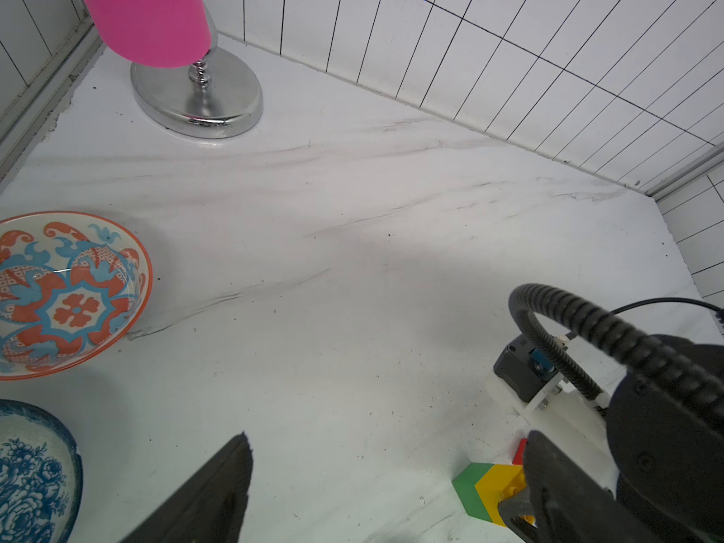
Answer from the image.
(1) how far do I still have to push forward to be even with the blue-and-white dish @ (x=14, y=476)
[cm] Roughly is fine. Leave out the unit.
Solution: 6
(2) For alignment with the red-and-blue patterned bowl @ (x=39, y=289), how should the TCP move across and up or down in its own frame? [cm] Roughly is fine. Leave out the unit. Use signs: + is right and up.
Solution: -27, -3
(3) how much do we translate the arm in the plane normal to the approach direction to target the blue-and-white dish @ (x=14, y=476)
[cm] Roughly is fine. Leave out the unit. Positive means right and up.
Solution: -24, -12
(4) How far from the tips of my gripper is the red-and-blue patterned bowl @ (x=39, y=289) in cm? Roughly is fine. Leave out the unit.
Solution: 31
